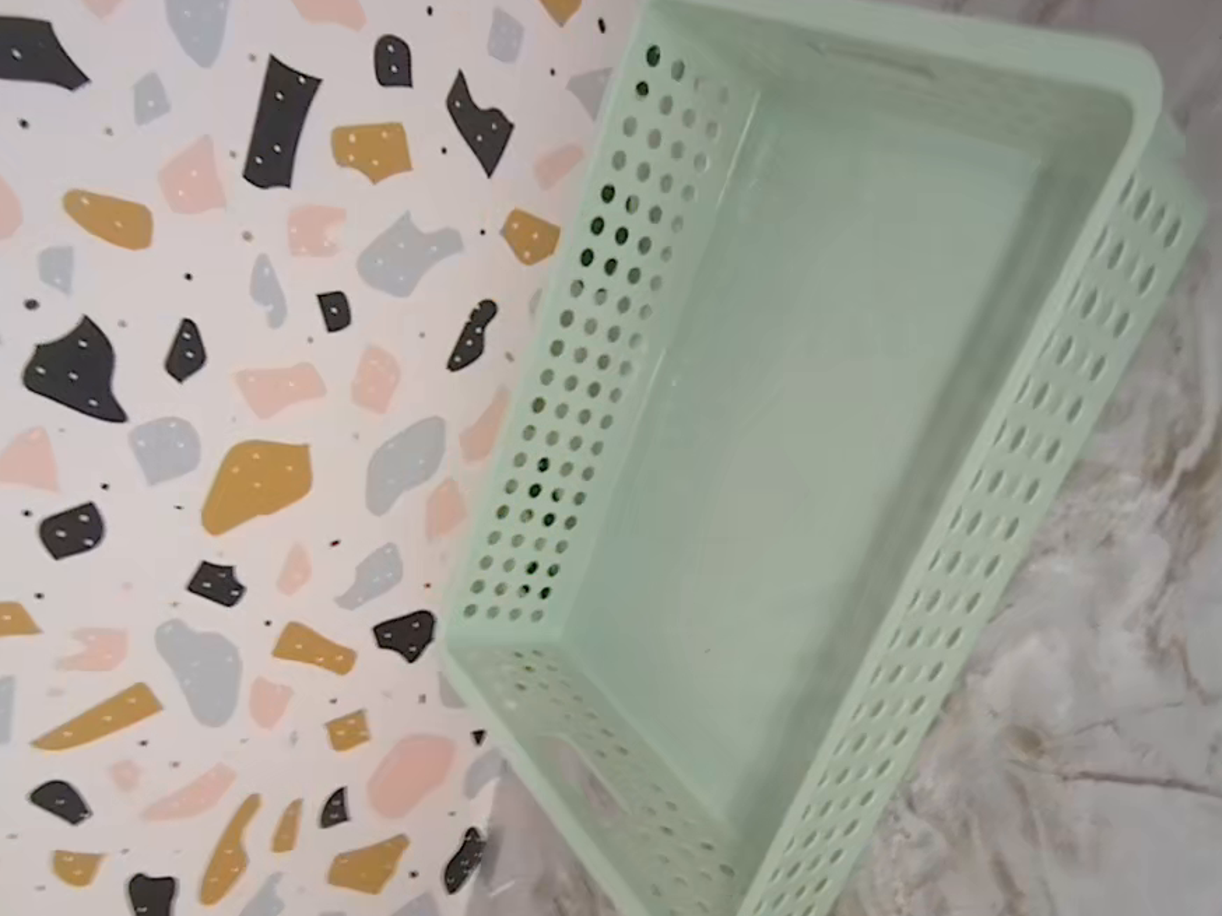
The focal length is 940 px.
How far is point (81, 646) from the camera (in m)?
0.458
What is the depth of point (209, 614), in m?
0.487
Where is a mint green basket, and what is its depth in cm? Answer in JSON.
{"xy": [887, 224], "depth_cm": 40.5}
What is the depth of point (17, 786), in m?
0.464
